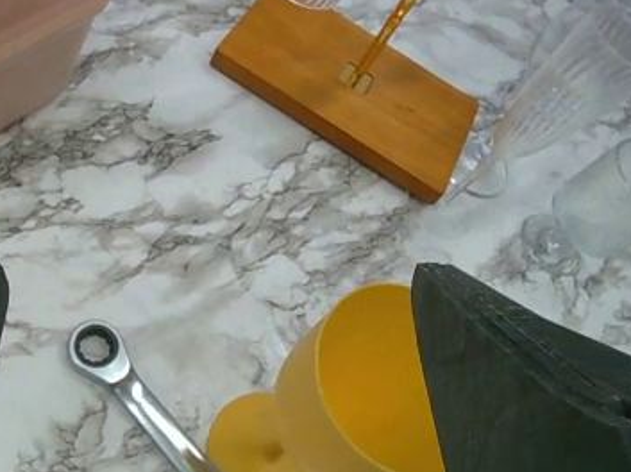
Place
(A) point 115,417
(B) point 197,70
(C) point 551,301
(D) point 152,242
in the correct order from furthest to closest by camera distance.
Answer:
(C) point 551,301
(B) point 197,70
(D) point 152,242
(A) point 115,417

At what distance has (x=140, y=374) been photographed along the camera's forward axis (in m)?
0.417

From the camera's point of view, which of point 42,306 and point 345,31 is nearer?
point 42,306

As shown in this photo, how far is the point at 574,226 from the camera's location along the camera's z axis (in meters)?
0.563

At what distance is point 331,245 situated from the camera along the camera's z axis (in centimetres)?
52.1

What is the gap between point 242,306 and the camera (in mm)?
467

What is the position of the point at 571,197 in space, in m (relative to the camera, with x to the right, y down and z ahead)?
(0.194, -0.030, 0.557)

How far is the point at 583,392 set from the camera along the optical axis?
8.5cm

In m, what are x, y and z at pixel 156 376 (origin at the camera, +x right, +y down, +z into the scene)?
(-0.097, 0.085, 0.421)

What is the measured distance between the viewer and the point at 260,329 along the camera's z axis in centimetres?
46.6

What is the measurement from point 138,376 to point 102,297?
0.177ft

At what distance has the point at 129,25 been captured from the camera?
536mm

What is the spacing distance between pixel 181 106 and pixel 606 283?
390mm

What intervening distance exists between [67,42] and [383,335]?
10.09 inches

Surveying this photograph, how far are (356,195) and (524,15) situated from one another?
36.1cm

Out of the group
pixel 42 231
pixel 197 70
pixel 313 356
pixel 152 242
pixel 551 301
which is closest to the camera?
pixel 313 356

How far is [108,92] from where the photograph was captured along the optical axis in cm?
49.9

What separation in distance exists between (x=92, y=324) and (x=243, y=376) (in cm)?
10.1

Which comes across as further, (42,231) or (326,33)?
(326,33)

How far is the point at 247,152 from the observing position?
1.730ft

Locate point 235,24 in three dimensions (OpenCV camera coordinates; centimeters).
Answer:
(-6.9, -18.1, 58.4)

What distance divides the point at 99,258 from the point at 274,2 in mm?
278
